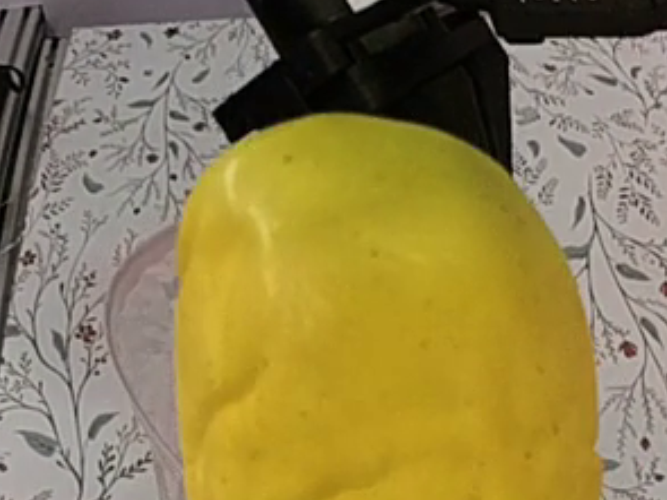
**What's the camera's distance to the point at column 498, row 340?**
About 2.6 inches from the camera.

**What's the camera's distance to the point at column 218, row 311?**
About 2.6 inches from the camera.

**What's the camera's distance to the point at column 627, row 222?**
About 25.2 inches from the camera.

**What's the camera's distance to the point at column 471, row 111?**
About 9.3 inches from the camera.

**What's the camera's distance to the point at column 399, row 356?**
About 2.5 inches from the camera.

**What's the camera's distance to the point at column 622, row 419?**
About 20.7 inches from the camera.

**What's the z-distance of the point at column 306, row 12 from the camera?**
It's roughly 9.2 inches from the lens.

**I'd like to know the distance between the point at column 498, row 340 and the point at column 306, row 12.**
approx 7.4 inches

